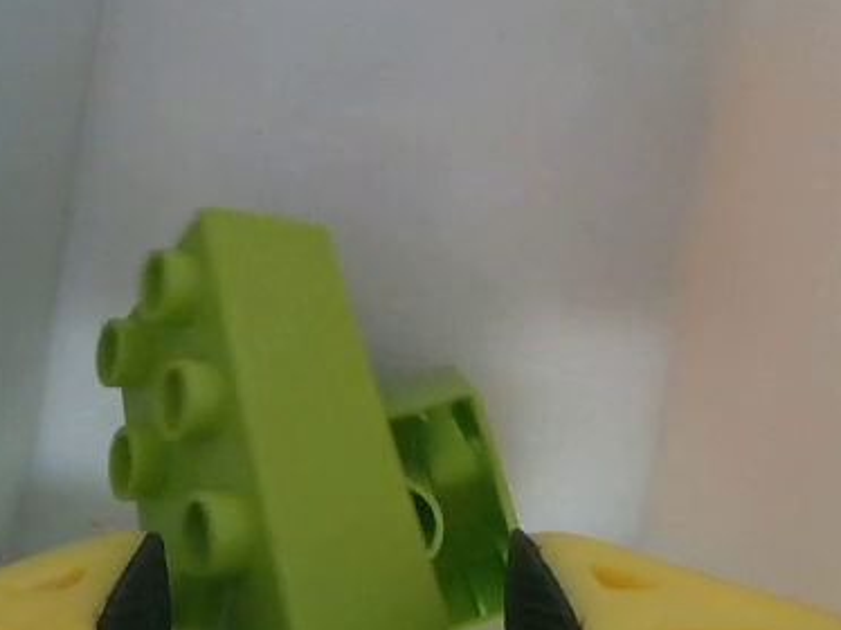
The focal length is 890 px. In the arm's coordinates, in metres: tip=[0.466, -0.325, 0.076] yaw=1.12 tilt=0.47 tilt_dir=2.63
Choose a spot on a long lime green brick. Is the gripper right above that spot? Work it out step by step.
Long lime green brick: at (277, 491)
Going straight down, the gripper lands at: (338, 580)
Offset right in the image ≈ -0.007 m
Offset up in the image ≈ 0.010 m
Image right, in the arm's axes = (cos(yaw), sin(yaw)) = (cos(1.12), sin(1.12)) = (0.436, 0.900)
Image up, in the arm's axes = (-sin(yaw), cos(yaw)) = (-0.900, 0.436)
Move = offset right × image right + offset up × image up = -0.007 × (0.436, 0.900) + 0.010 × (-0.900, 0.436) = (-0.012, -0.002) m
New position = tip + move = (0.466, -0.325) + (-0.012, -0.002) = (0.454, -0.327) m
Distance to move = √((-0.012)² + (-0.002)²) = 0.012 m
Lined up (within 0.02 m)? 0.012 < 0.02, so yes
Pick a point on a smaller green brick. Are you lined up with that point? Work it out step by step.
Smaller green brick: at (457, 491)
Going straight down, the gripper lands at: (338, 580)
Offset right in the image ≈ 0.016 m
Offset up in the image ≈ 0.003 m
Image right, in the arm's axes = (cos(yaw), sin(yaw)) = (cos(1.12), sin(1.12)) = (0.436, 0.900)
Image up, in the arm's axes = (-sin(yaw), cos(yaw)) = (-0.900, 0.436)
Move = offset right × image right + offset up × image up = 0.016 × (0.436, 0.900) + 0.003 × (-0.900, 0.436) = (0.004, 0.016) m
New position = tip + move = (0.466, -0.325) + (0.004, 0.016) = (0.470, -0.309) m
Distance to move = √(0.004² + 0.016²) = 0.016 m
Lined up (within 0.02 m)? 0.016 < 0.02, so yes
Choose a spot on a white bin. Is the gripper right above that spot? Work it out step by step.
White bin: at (412, 41)
Going straight down, the gripper lands at: (338, 580)
Offset right in the image ≈ 0.014 m
Offset up in the image ≈ 0.068 m
Image right, in the arm's axes = (cos(yaw), sin(yaw)) = (cos(1.12), sin(1.12)) = (0.436, 0.900)
Image up, in the arm's axes = (-sin(yaw), cos(yaw)) = (-0.900, 0.436)
Move = offset right × image right + offset up × image up = 0.014 × (0.436, 0.900) + 0.068 × (-0.900, 0.436) = (-0.055, 0.042) m
New position = tip + move = (0.466, -0.325) + (-0.055, 0.042) = (0.411, -0.283) m
Distance to move = √((-0.055)² + 0.042²) = 0.069 m
Lined up (within 0.02 m)? 0.069 ≥ 0.02, so no
